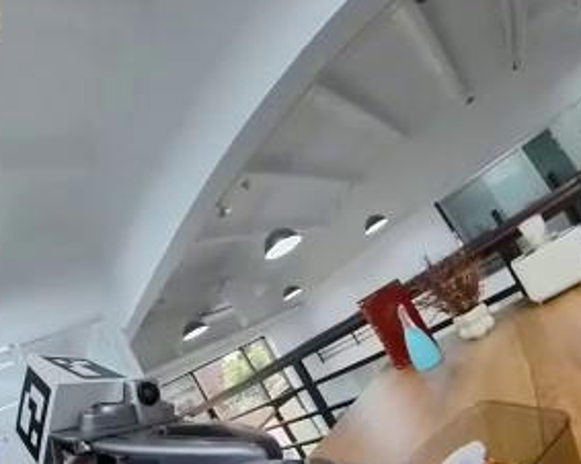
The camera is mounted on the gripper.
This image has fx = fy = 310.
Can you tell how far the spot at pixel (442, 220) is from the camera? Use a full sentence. Measured from the camera, the spot at pixel (442, 220) is 21.6 ft away.
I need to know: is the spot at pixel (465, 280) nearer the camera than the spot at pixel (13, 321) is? yes
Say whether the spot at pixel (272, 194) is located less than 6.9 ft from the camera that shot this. no
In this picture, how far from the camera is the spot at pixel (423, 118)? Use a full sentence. The range from the camera to the spot at pixel (423, 118) is 18.7 ft.
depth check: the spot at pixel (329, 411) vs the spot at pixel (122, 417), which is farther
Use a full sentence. Comparing how far the spot at pixel (329, 411) and the spot at pixel (122, 417) are from the camera, the farther is the spot at pixel (329, 411).
